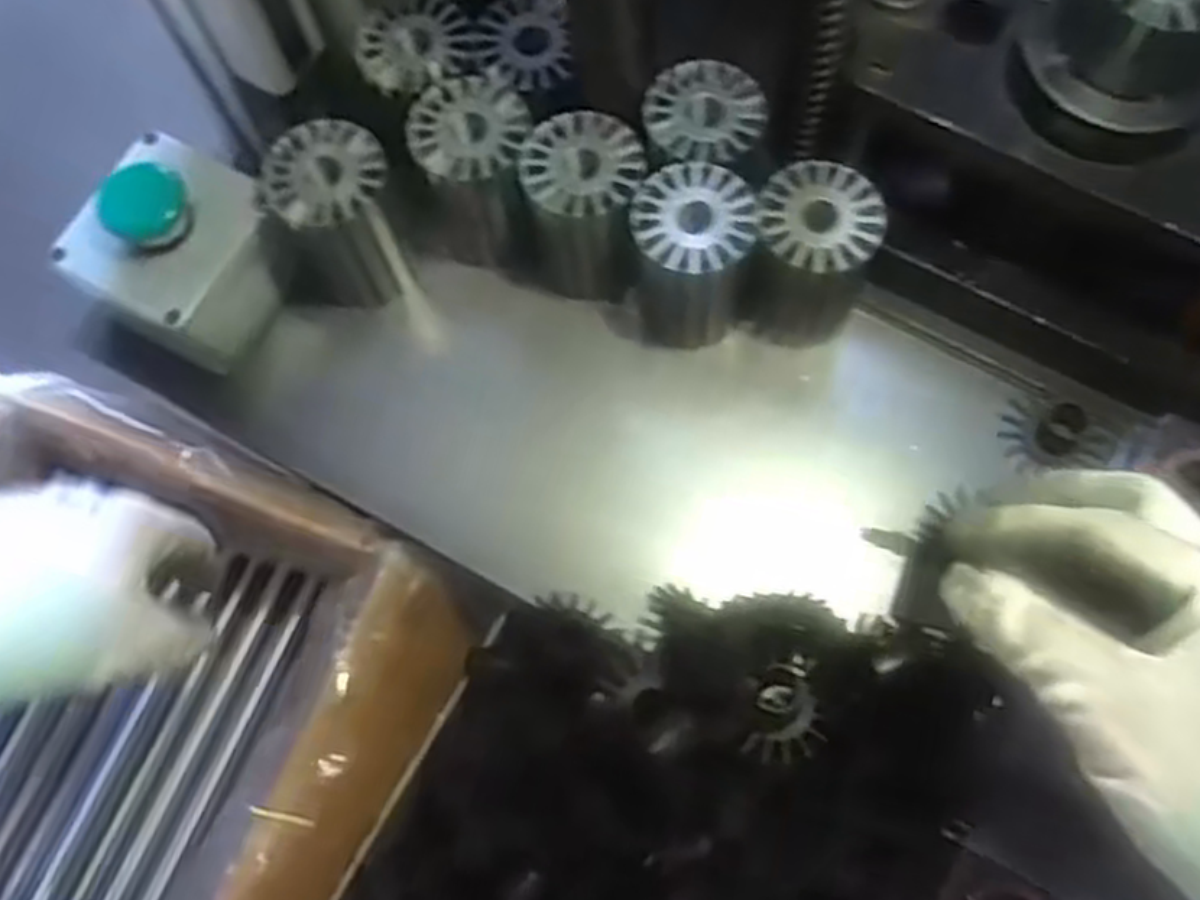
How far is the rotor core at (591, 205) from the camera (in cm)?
51.2
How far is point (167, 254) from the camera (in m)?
0.47
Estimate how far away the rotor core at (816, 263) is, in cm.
50.6
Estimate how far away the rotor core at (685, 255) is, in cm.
50.8
